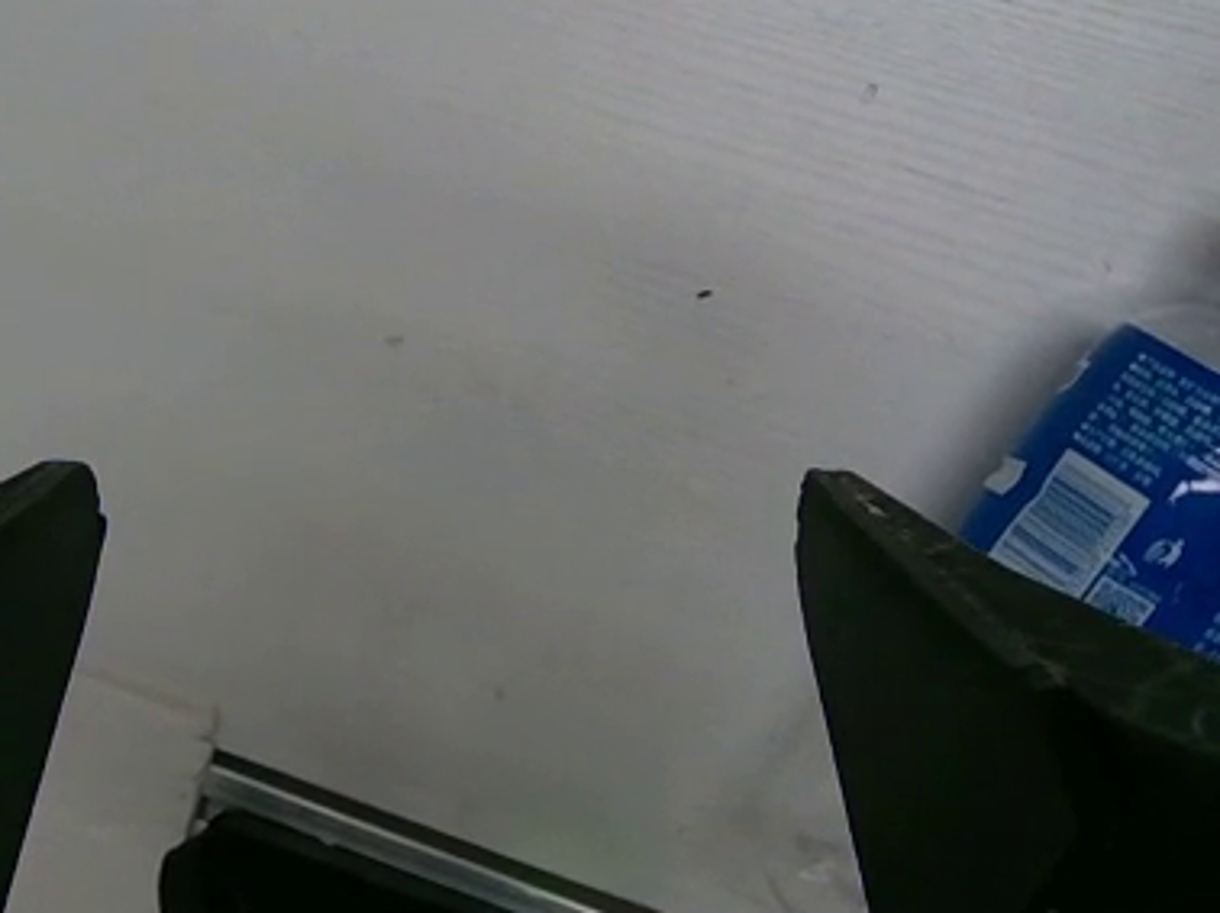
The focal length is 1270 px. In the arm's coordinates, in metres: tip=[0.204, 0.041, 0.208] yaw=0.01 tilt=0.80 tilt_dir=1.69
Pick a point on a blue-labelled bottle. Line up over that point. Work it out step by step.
Blue-labelled bottle: at (1182, 508)
Going straight down, the gripper lands at: (555, 352)
Error right in the image ≈ 0.140 m
Error up in the image ≈ -0.027 m
Image right, in the arm's axes = (cos(yaw), sin(yaw)) = (cos(0.01), sin(0.01)) = (1.000, 0.010)
Image up, in the arm's axes = (-sin(yaw), cos(yaw)) = (-0.010, 1.000)
Move = error right × image right + error up × image up = 0.140 × (1.000, 0.010) + (-0.027) × (-0.010, 1.000) = (0.140, -0.026) m
Target = tip + move = (0.204, 0.041) + (0.140, -0.026) = (0.344, 0.015) m
Length of the move = √(0.140² + (-0.026)²) = 0.142 m
Lined up before moving (within 0.02 m)? 0.142 ≥ 0.02, so no
